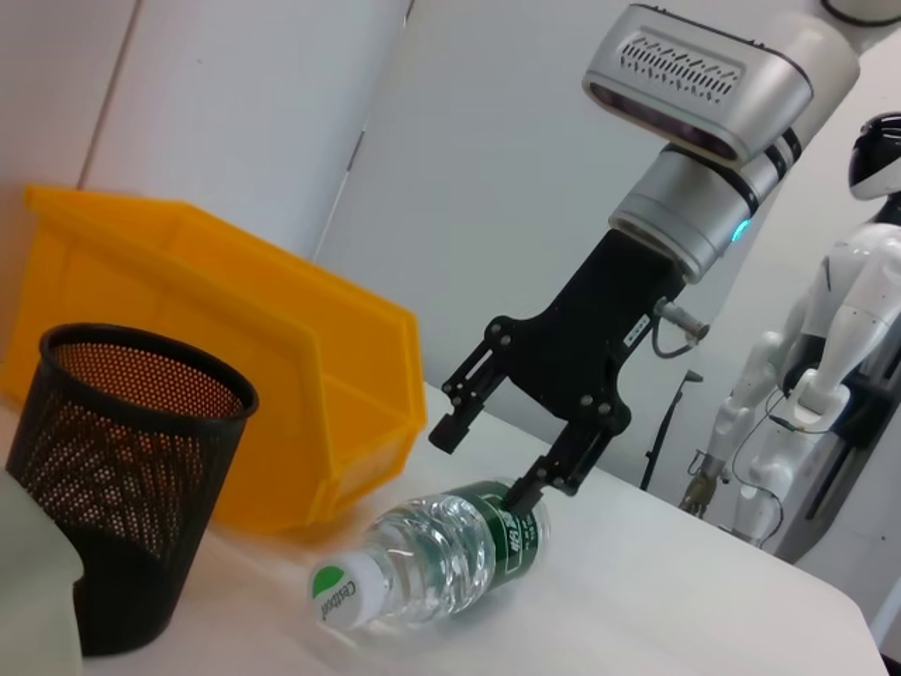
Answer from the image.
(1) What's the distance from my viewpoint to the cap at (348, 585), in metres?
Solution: Around 0.369 metres.
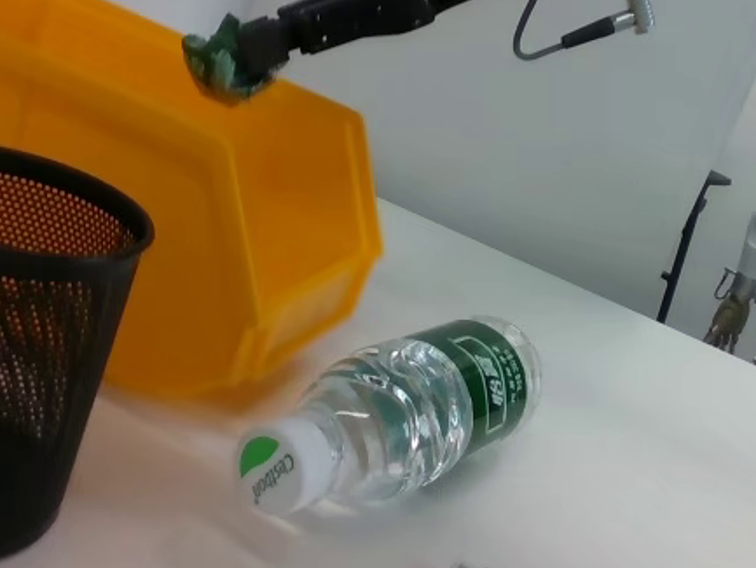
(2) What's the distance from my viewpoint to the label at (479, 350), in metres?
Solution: Around 0.457 metres.
